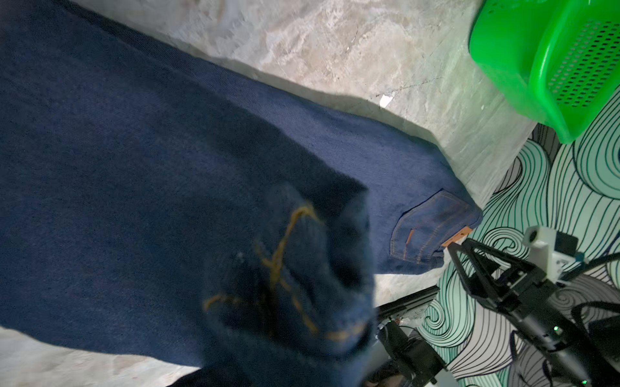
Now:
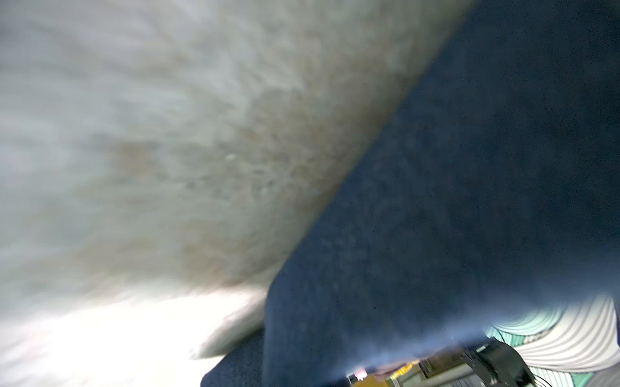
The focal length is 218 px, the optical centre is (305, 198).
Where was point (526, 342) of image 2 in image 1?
[458, 352]
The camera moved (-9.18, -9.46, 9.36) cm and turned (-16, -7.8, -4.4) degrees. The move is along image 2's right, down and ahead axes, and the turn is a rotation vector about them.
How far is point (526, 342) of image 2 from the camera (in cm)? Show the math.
In image 1: (458, 352)
Lens distortion: small, but non-square pixels can throw off triangulation
Depth by eye ≈ 64.8 cm
